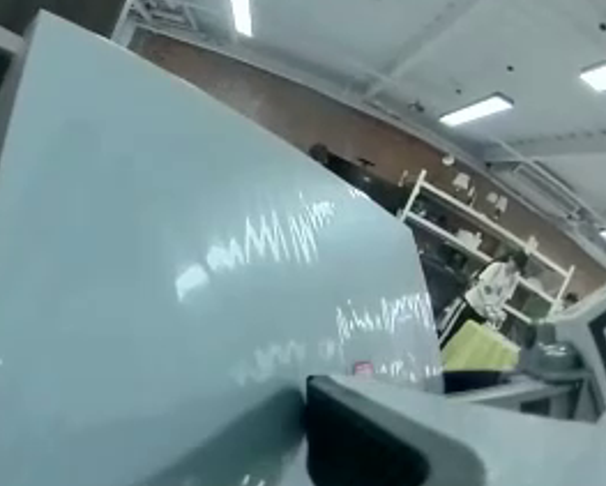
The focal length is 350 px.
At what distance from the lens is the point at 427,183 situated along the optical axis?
16.572ft

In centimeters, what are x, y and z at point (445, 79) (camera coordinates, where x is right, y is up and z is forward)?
(164.3, 168.4, 383.7)

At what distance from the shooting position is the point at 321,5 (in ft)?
10.555

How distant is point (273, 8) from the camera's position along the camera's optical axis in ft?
11.559

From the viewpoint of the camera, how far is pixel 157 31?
14.241 ft

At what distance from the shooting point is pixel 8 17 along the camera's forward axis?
21.6cm

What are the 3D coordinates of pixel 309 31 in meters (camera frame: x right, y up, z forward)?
(0.242, 2.394, 3.830)

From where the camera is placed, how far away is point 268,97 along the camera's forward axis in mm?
4737

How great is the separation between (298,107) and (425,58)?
1843mm

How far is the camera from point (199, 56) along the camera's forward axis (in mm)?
4517

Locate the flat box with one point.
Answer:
(155, 399)

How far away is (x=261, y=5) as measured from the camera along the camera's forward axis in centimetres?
354.2

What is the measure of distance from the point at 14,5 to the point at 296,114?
485.3cm
